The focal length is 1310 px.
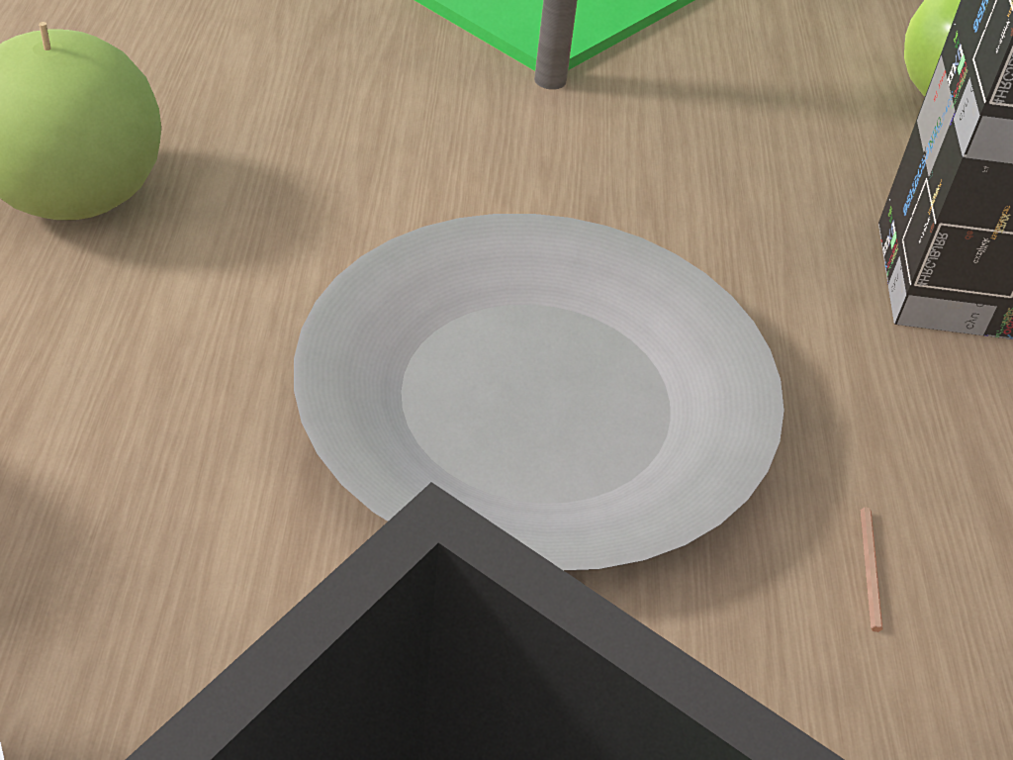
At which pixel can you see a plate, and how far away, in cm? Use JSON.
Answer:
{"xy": [541, 385], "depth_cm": 46.4}

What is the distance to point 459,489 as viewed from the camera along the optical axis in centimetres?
42.5

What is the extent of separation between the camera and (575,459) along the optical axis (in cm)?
44.1

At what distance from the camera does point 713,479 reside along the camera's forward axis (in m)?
0.427

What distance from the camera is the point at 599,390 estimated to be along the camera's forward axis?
0.465 meters

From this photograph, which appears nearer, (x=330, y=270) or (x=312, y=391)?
(x=312, y=391)

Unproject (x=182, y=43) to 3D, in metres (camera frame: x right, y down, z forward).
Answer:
(-0.148, -0.154, 0.601)

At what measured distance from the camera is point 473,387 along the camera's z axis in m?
0.461

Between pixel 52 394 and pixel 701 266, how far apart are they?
24.9 cm

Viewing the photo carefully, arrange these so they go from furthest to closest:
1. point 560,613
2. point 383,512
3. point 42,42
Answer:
1. point 42,42
2. point 383,512
3. point 560,613

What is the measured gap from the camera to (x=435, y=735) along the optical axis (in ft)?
0.817

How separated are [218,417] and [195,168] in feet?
0.454

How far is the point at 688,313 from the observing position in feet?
1.585

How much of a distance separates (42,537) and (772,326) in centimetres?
27.2

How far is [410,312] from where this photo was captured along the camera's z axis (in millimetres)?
477

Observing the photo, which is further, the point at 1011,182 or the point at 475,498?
the point at 1011,182

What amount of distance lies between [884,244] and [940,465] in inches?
4.49

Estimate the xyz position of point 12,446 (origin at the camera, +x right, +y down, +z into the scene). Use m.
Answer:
(-0.162, 0.022, 0.430)
